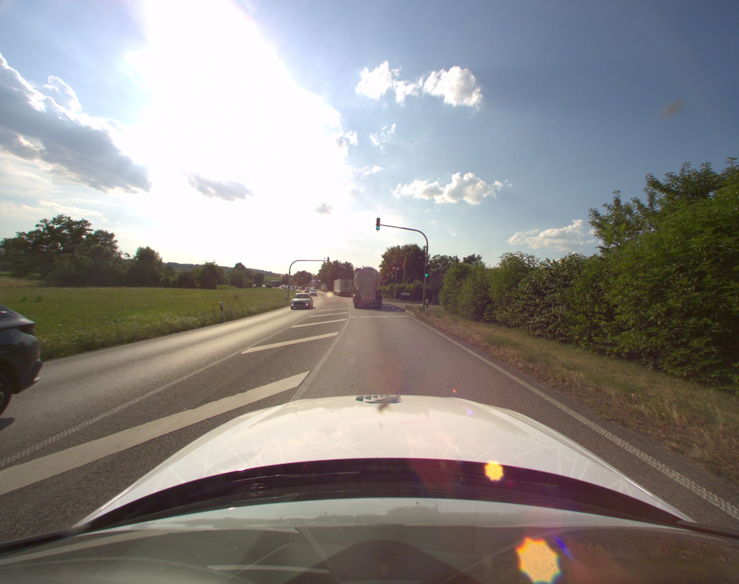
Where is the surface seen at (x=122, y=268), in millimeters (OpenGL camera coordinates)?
(-50960, 4351, -55874)

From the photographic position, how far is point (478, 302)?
14.0 meters

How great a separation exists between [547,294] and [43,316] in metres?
11.1

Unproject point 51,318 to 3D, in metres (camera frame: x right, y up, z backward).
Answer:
(-4.61, -0.39, -3.95)

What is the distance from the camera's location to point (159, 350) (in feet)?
24.2

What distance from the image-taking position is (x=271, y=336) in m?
9.67

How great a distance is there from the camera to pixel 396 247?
57.6 m

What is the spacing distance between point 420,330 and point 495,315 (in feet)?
14.1

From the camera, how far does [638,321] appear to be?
5531 millimetres

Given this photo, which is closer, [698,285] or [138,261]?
[698,285]

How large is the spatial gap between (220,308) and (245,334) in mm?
9606

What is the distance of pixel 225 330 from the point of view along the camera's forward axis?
37.7 ft

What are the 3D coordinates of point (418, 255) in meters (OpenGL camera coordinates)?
(7.53, 5.86, -47.73)

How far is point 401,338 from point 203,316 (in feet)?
33.1

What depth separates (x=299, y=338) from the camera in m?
8.97

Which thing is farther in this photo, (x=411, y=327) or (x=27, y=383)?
(x=411, y=327)

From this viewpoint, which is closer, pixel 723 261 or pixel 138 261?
pixel 723 261

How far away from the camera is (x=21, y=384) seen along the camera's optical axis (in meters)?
3.48

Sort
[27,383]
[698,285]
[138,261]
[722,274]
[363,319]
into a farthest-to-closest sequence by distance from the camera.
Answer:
[138,261], [363,319], [698,285], [722,274], [27,383]

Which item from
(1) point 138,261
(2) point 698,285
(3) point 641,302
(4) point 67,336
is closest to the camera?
(4) point 67,336

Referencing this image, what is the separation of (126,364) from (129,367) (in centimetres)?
34

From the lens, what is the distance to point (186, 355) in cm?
691

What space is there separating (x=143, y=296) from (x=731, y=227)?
3060 centimetres
